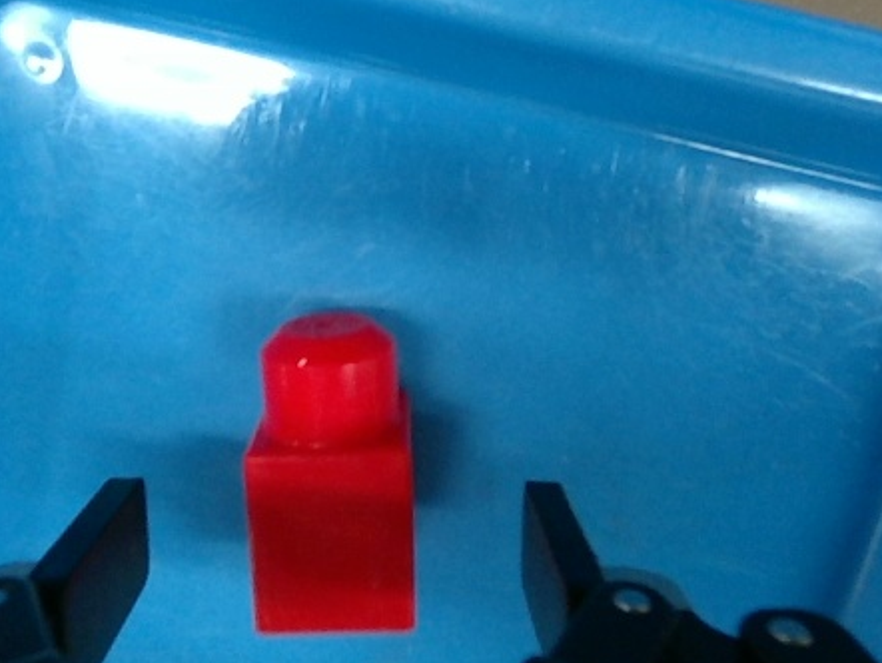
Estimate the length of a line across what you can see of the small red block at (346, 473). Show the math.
Physical span ≈ 3.1 cm
Edge pixels: (244, 473), (414, 473)
Apparent span = 414 - 244 = 170 px
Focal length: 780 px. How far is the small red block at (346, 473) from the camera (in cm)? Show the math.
Distance = focal length · physical span / apparent span = 780 · 3.1 / 170 = 14.2 cm
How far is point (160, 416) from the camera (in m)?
0.173
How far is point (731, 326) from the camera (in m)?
0.167
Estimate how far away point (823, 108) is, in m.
0.135
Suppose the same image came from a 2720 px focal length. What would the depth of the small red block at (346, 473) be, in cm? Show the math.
Distance = focal length · physical span / apparent span = 2720 · 3.1 / 170 = 49.6 cm
